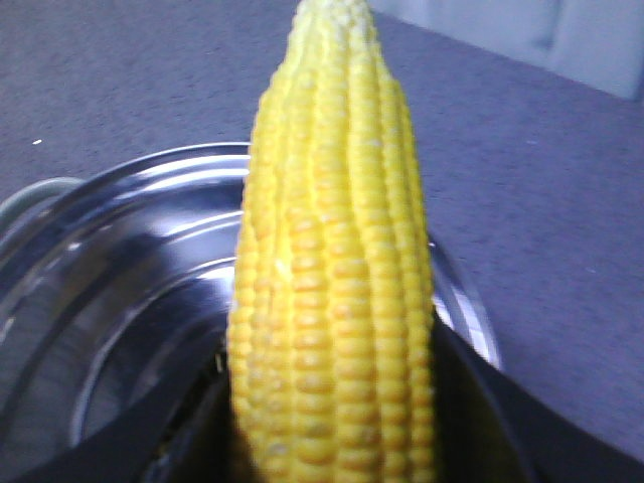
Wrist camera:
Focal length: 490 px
Not the pixel distance, the real one: how far is the spot at pixel (x=599, y=112) from the spot at pixel (x=307, y=157)?
Answer: about 44.6 centimetres
Am I right that the spot at pixel (x=214, y=347) is closer to the camera than the spot at pixel (x=48, y=300), or not?
Answer: yep
Estimate the distance that separates the spot at pixel (x=48, y=300) and the spot at pixel (x=60, y=35).
Answer: about 45.4 centimetres
How much distance separates the camera from the spot at pixel (x=136, y=193)?
Answer: about 27.0 centimetres
Seen from the camera, which is farther off, the spot at pixel (x=62, y=17) or the spot at pixel (x=307, y=157)?
Answer: the spot at pixel (x=62, y=17)
Can you tell if the spot at pixel (x=599, y=112) is closer to the camera than the spot at pixel (x=60, y=35)?
Answer: yep
I'd like to know the distance between the spot at pixel (x=136, y=193) and the spot at pixel (x=214, y=347).
Answer: about 19.9 centimetres
